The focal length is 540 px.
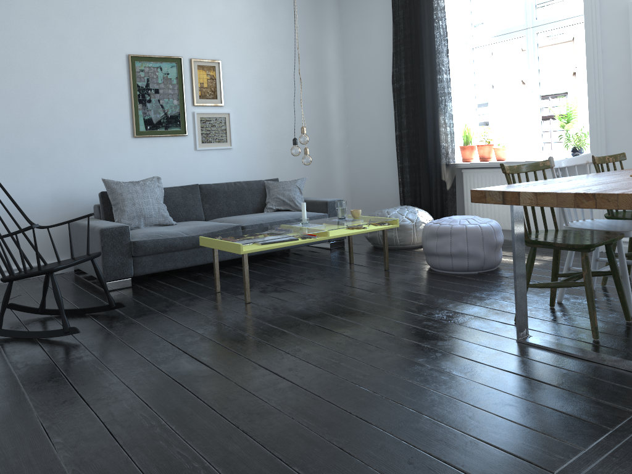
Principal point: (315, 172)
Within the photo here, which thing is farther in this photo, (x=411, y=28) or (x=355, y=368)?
(x=411, y=28)

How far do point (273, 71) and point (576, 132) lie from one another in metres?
3.29

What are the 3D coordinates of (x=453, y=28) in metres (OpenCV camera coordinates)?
(1.49, -1.56, 5.90)

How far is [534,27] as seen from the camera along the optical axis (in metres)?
5.35

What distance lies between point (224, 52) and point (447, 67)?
93.9 inches

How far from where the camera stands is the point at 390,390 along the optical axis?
6.85 feet

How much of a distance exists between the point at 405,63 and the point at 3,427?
4.94 m

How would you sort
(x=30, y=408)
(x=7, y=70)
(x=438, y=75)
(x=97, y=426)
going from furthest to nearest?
1. (x=438, y=75)
2. (x=7, y=70)
3. (x=30, y=408)
4. (x=97, y=426)

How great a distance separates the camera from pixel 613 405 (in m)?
1.88

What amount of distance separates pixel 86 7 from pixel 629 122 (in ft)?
15.9

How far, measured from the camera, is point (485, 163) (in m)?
5.31

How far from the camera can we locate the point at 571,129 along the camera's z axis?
4.96 metres

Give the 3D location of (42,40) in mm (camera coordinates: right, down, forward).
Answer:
(-2452, -1181, 4869)

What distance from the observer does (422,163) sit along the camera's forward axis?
5.81 m

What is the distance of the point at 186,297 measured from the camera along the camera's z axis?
3.76 metres

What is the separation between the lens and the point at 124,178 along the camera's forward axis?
529 centimetres

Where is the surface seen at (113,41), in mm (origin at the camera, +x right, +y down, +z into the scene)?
(-1956, -1266, 5244)

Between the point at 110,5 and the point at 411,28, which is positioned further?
the point at 411,28

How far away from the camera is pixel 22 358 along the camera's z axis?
8.89 feet

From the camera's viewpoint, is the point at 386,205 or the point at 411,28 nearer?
the point at 411,28

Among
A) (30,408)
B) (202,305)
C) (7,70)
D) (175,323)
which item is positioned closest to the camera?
(30,408)

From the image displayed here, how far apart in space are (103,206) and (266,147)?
205 cm

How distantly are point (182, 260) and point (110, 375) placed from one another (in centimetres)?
202
